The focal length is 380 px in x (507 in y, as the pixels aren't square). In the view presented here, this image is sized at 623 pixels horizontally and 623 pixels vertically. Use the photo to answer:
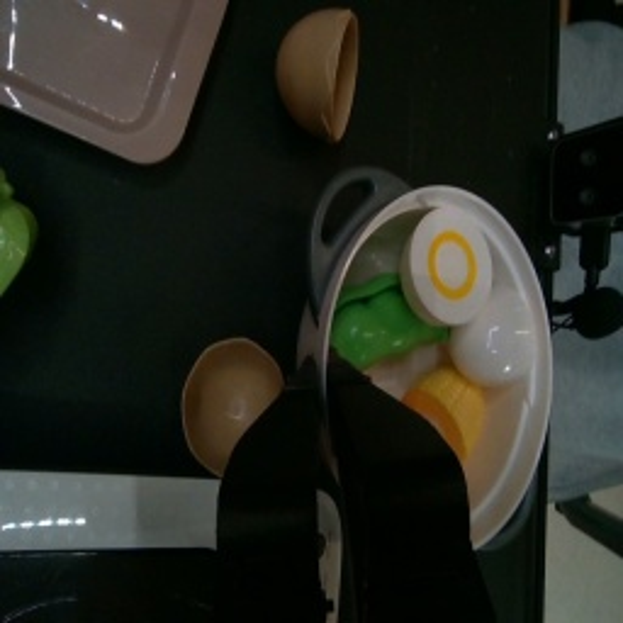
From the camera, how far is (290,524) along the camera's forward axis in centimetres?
7.0

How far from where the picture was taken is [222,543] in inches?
2.74
